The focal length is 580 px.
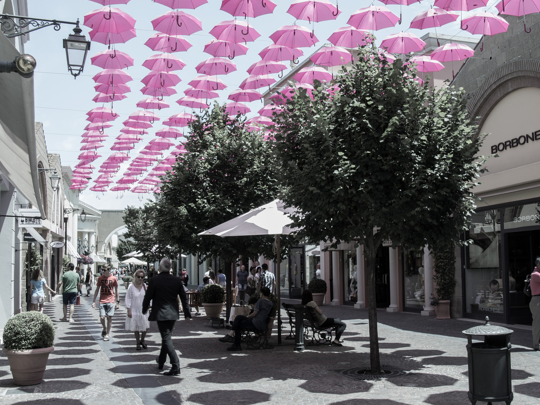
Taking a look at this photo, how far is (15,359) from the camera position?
8611mm

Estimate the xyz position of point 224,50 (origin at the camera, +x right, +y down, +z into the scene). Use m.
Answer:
(-1.04, -3.50, 13.53)

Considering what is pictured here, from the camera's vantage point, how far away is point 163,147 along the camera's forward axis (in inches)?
829

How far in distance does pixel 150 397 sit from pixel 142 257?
4362 cm

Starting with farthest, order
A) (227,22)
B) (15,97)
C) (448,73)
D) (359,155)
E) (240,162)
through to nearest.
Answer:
(448,73), (240,162), (227,22), (359,155), (15,97)

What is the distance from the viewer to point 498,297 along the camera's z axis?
52.4 ft

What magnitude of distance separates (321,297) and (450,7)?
17.4 meters

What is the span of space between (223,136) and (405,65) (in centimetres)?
922

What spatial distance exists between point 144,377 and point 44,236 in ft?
89.1

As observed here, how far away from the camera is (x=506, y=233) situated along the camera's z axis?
15.5 metres

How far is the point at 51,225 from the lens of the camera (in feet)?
116

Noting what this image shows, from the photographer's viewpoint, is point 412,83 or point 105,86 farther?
point 105,86

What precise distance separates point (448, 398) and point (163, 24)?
908cm

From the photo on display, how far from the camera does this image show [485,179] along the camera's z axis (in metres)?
16.2

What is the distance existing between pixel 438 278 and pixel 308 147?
10555 millimetres

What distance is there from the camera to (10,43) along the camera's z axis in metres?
4.98

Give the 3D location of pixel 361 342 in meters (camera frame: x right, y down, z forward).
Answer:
(2.01, 3.10, 12.77)

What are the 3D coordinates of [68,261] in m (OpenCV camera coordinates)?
(-12.93, 3.79, 38.15)

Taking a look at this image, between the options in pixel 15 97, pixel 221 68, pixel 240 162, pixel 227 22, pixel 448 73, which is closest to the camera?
pixel 15 97

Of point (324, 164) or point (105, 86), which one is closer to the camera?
point (324, 164)

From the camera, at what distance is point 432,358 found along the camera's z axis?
10338 mm

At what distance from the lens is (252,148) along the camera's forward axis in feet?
56.9
